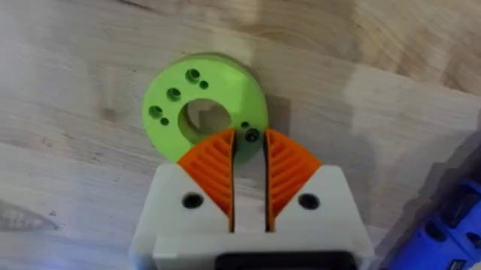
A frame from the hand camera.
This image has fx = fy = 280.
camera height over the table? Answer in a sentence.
It's 196 millimeters up.
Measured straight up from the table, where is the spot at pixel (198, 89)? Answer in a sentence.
It's 21 millimeters up.
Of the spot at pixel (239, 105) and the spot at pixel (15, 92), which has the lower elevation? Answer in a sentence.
It's the spot at pixel (15, 92).
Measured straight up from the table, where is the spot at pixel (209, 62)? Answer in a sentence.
It's 19 millimeters up.
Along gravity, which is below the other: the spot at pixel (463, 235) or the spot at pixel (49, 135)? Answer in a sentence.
The spot at pixel (49, 135) is lower.
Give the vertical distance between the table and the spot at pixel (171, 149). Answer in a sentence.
It's 20 millimeters up.
